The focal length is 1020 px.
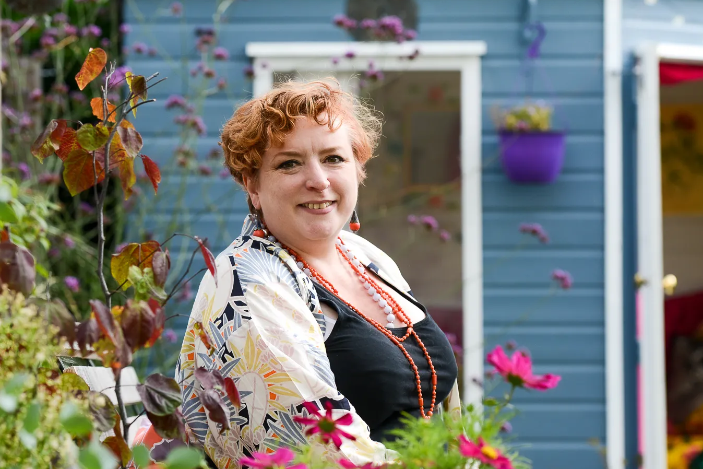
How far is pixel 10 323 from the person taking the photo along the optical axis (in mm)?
1128

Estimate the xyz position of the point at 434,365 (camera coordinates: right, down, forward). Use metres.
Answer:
(0.15, 0.24, 1.93)

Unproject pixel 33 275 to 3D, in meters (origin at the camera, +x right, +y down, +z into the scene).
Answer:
(-0.38, 0.05, 1.21)

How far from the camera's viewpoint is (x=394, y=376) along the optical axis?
180cm

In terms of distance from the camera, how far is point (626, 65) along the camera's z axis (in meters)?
4.60

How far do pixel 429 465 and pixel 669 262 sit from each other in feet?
20.9

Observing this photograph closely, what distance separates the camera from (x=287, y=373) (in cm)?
160

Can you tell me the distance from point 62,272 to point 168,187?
59 cm

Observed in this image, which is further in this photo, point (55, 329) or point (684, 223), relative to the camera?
point (684, 223)

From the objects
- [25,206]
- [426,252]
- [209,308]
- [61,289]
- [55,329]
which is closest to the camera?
[55,329]

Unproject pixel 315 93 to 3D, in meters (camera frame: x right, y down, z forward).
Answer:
(-0.06, -0.25, 1.83)

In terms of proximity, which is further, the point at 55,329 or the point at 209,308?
the point at 209,308

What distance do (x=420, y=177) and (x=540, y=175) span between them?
5.82 ft

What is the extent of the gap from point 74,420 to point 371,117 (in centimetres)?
128

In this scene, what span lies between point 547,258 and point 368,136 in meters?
2.74

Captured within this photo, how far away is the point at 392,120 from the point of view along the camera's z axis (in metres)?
6.32

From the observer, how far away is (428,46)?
179 inches

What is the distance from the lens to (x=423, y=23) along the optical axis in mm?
4545

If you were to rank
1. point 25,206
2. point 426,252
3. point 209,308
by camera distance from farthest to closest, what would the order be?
point 426,252 > point 25,206 > point 209,308

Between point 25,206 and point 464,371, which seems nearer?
point 25,206

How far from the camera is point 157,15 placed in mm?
4452

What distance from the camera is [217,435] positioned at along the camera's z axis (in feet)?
5.52

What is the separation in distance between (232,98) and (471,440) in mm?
3458
